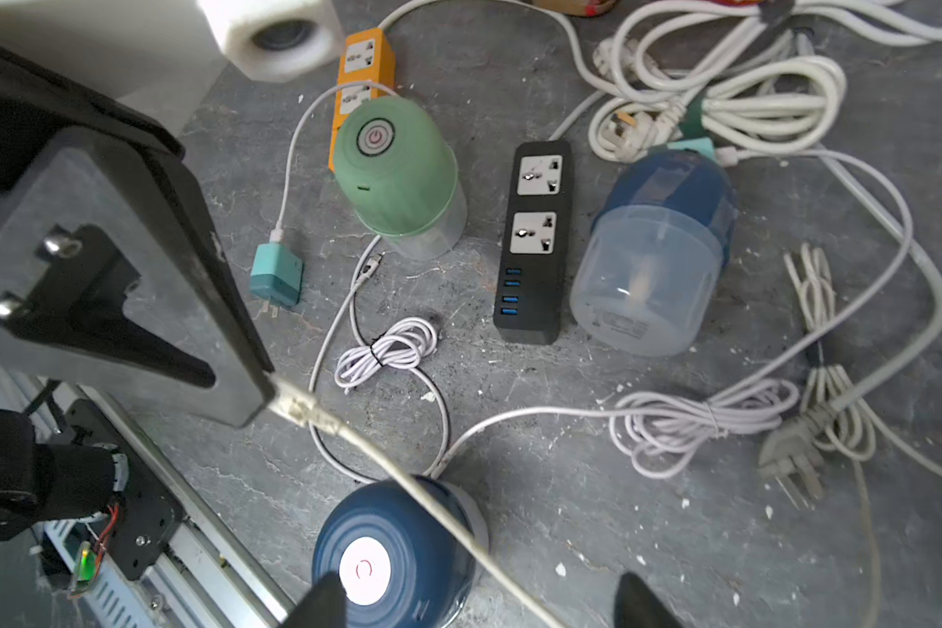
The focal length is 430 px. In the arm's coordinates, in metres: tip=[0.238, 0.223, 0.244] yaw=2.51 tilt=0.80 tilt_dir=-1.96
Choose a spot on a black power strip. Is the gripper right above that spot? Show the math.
Black power strip: at (533, 243)
Where the gripper would land: (566, 523)
Error right in the image ≈ -0.012 m
Error up in the image ≈ 0.197 m
Image right, in the arm's axes = (cos(yaw), sin(yaw)) = (cos(2.51), sin(2.51)) = (-0.807, 0.590)
Image up, in the arm's axes = (-sin(yaw), cos(yaw)) = (-0.590, -0.807)
Move = error right × image right + error up × image up = -0.012 × (-0.807, 0.590) + 0.197 × (-0.590, -0.807) = (-0.107, -0.166) m
Goal = tip + move = (0.238, 0.223) + (-0.107, -0.166) = (0.131, 0.057) m
Distance to move = √((-0.107)² + (-0.166)²) = 0.197 m
Lined up (within 0.02 m)? 0.197 ≥ 0.02, so no
